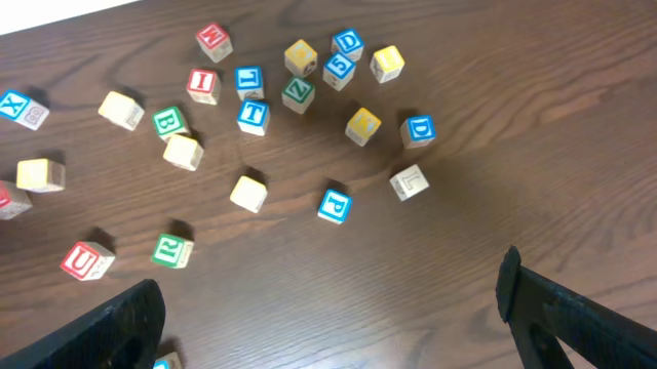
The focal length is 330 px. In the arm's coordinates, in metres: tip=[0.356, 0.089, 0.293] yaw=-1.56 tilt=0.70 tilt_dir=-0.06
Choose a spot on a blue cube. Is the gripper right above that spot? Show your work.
Blue cube: pixel (336, 203)
Where the gripper would land: (312, 282)
Offset right in the picture ~ 0.026 m
Offset up in the picture ~ 0.086 m
Picture right, in the arm's axes = (cos(yaw), sin(yaw)) = (cos(-1.56), sin(-1.56)) = (0.011, -1.000)
Picture up, in the arm's axes = (-sin(yaw), cos(yaw)) = (1.000, 0.011)
Move = offset right * picture right + offset up * picture up = 0.026 * (0.011, -1.000) + 0.086 * (1.000, 0.011) = (0.086, -0.025) m
Target = tip + move = (0.356, 0.089) + (0.086, -0.025) = (0.442, 0.064) m
Distance to move = sqrt(0.086**2 + (-0.025)**2) = 0.090 m
Lined up (within 0.02 m)? 0.090 >= 0.02, so no
